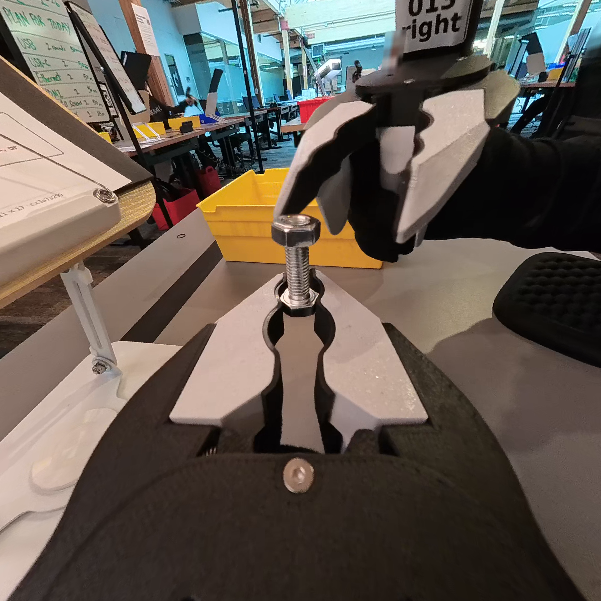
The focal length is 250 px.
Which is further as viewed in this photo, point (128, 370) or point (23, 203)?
point (128, 370)

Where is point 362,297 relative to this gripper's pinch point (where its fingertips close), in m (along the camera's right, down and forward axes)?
(0.082, 0.011, 0.184)

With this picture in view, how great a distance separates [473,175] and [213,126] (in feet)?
10.372

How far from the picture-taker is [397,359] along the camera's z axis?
0.080 meters

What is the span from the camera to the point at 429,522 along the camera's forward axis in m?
0.043

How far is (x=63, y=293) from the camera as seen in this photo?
1.754 m

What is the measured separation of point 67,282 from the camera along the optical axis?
0.188 metres

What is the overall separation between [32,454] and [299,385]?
23.0 cm

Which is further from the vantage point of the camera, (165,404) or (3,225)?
(3,225)

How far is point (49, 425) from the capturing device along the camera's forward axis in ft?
0.757

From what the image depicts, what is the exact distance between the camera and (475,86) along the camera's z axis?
4.87 inches

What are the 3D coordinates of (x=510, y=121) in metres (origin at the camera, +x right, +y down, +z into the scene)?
(3.140, -2.681, 3.772)

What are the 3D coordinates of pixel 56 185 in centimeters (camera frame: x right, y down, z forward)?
(-15.5, -7.3, 16.0)

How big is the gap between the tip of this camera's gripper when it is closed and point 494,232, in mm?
187

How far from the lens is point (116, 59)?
3.563 feet

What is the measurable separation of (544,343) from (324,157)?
0.940ft

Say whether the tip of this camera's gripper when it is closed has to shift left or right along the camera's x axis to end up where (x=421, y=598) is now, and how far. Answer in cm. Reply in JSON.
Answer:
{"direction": "right", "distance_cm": 1.7}

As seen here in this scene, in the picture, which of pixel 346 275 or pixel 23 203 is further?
pixel 346 275

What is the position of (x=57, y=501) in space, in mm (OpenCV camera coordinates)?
(-174, 144, 180)

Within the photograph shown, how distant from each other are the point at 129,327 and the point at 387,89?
370 mm

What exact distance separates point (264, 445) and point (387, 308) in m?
0.208

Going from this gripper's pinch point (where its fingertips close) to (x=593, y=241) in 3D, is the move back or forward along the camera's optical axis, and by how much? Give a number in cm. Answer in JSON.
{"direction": "forward", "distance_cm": 6.1}

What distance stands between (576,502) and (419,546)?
0.216 metres

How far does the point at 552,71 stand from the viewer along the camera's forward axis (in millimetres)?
2856

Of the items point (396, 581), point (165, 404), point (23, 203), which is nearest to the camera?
point (396, 581)

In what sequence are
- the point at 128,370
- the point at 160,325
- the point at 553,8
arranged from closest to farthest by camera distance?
1. the point at 128,370
2. the point at 160,325
3. the point at 553,8

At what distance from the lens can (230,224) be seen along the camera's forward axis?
384 millimetres
